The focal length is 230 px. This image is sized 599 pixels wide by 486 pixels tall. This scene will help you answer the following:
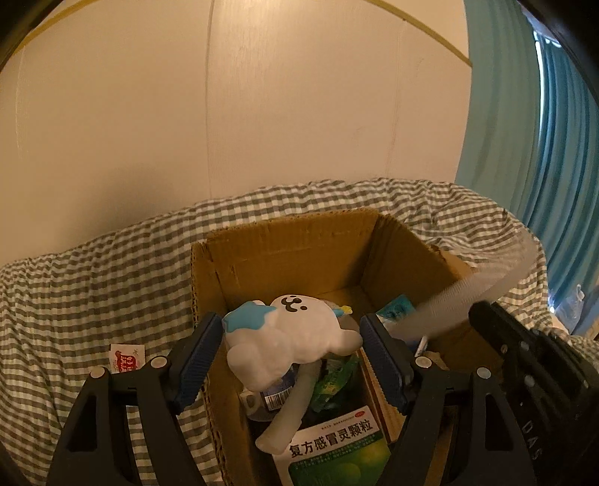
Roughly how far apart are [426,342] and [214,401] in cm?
20.3

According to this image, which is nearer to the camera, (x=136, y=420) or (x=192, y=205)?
(x=136, y=420)

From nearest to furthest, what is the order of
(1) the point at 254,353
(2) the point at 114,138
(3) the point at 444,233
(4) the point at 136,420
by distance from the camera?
(1) the point at 254,353
(4) the point at 136,420
(2) the point at 114,138
(3) the point at 444,233

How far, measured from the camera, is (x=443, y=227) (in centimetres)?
37.3

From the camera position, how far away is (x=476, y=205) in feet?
1.179

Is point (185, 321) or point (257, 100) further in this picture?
point (257, 100)

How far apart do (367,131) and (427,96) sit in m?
0.221

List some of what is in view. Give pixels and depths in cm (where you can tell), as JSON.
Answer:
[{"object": "open cardboard box", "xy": [284, 242], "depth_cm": 25.7}, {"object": "green medicine box", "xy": [332, 452]}, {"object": "teal curtain", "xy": [524, 131]}, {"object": "green-and-white checked cloth", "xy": [112, 280], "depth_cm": 25.5}, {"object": "small red-and-white packet", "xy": [127, 357], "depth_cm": 22.7}, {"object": "white plush toy", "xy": [288, 339], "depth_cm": 9.3}]

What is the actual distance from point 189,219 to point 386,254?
271 mm

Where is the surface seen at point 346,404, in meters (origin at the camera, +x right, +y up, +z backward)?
(0.049, -0.131, -0.168)

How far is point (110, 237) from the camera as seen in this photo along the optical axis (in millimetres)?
285

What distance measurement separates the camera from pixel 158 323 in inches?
10.34

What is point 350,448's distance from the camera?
4.99 inches

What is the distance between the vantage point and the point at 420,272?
0.222 meters

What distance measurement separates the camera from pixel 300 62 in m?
0.280

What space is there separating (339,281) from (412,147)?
1.283 ft

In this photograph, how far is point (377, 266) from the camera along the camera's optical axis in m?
0.297

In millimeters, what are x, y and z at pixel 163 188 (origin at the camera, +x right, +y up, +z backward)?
(-209, 109, -326)
